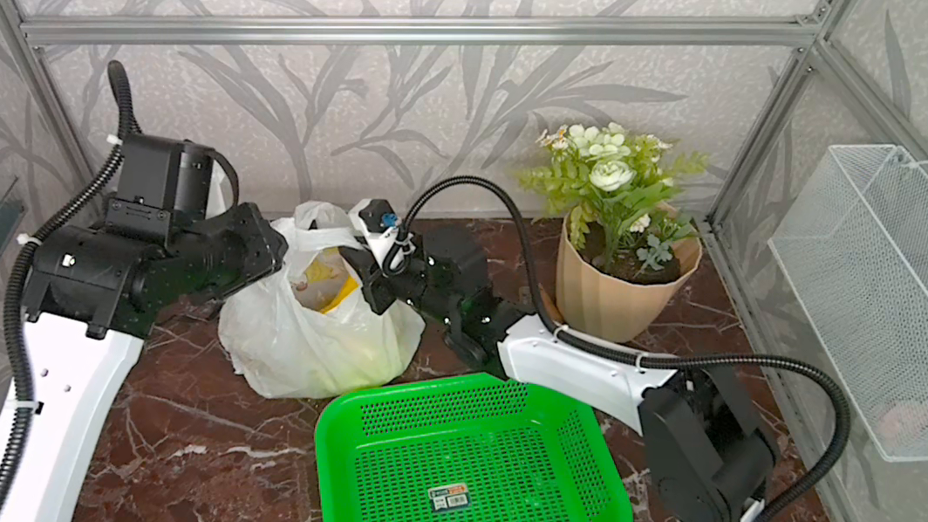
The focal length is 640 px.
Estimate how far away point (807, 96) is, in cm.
102.4
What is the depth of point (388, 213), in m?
0.732
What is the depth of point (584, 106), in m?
1.089
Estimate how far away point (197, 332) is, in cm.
106.8
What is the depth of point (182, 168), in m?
0.485
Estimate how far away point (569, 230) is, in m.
0.969
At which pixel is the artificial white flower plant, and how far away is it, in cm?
(612, 185), 85.7 cm
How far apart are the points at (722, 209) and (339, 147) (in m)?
0.740
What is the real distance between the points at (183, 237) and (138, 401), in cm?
55.9
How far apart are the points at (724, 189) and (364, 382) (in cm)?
78.7
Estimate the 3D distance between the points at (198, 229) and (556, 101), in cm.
74.3
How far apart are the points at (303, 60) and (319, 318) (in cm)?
43.7
